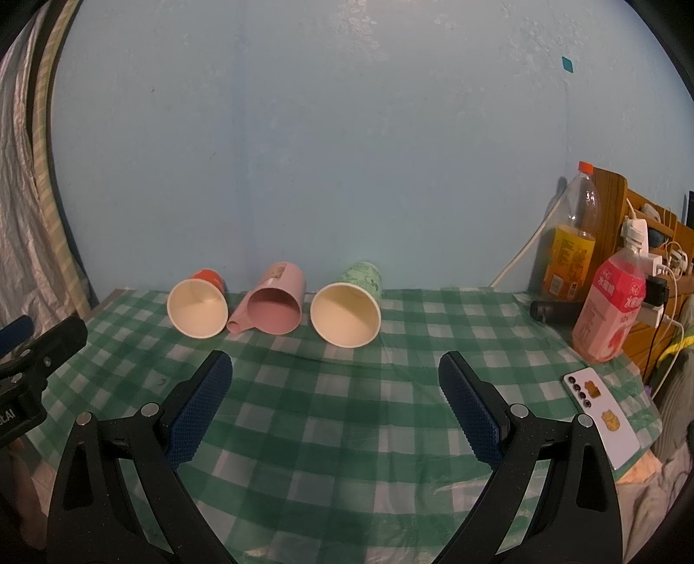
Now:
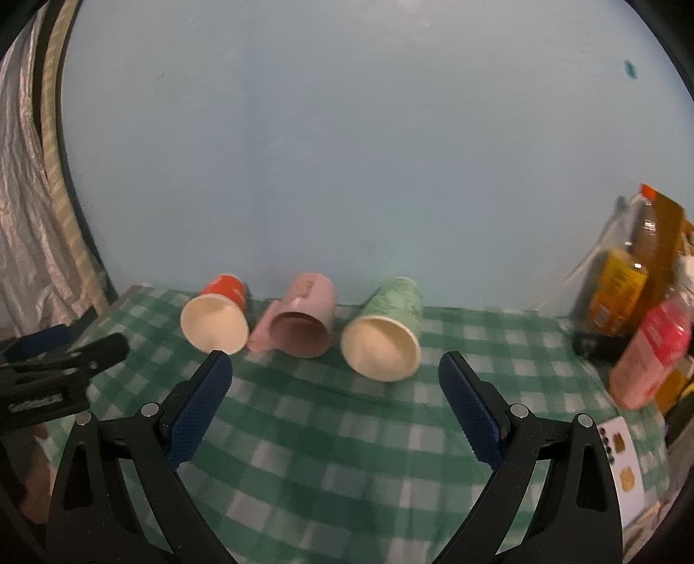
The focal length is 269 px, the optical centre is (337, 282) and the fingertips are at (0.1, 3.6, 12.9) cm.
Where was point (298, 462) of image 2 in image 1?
[279, 419]
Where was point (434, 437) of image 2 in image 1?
[403, 390]
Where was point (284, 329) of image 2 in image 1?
[260, 311]
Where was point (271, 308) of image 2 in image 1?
[247, 296]
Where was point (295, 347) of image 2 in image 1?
[270, 325]
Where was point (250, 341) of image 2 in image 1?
[230, 322]
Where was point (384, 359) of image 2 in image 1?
[351, 330]
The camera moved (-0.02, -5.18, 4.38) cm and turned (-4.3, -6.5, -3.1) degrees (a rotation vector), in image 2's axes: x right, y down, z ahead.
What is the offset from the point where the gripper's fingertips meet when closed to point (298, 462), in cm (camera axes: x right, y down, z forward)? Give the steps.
Match in image 1: (279, 419)
Lens distortion: too large to triangulate
Depth by eye ≈ 20.3 cm
Right of the camera ≈ -3.6 cm
Down from the camera ≈ 16.3 cm
From the fingertips = (right, down, depth) - fingertips = (-3.6, 16.3, 20.3) - (0.1, 3.6, 12.9) = (-3.7, 12.7, 7.4) cm
Between the fingers? no
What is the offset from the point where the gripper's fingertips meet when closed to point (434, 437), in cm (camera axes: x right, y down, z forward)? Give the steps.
Match in image 1: (403, 390)
Lens distortion: too large to triangulate
Depth by eye ≈ 21.8 cm
Right of the camera ≈ 9.4 cm
Down from the camera ≈ 15.1 cm
From the fingertips = (right, down, depth) - fingertips = (9.4, 15.1, 21.8) - (0.1, 3.6, 12.9) = (9.3, 11.5, 8.9) cm
Between the fingers? no
